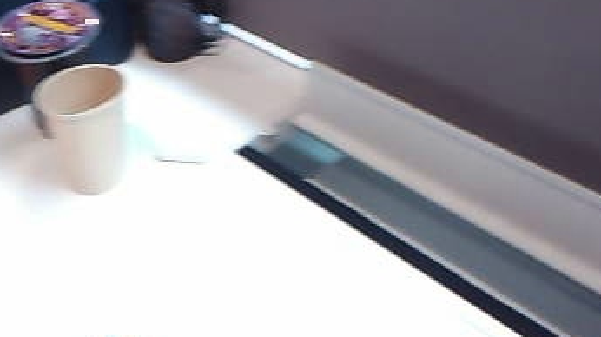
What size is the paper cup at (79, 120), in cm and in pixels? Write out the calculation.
Physical size ≈ 10.7 cm
Edge pixels: (78, 67), (82, 192)
Apparent size = √((82 − 78)² + (192 − 67)²) = 125 px
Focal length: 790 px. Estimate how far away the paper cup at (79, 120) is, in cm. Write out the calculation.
Distance from the camera = focal length × physical size / apparent size = 790 × 10.7 / 125 = 67.6 cm
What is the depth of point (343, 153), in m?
0.700
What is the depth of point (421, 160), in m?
0.663
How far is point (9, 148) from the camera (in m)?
0.754
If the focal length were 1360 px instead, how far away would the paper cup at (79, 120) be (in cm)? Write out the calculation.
Distance from the camera = focal length × physical size / apparent size = 1360 × 10.7 / 125 = 116.4 cm
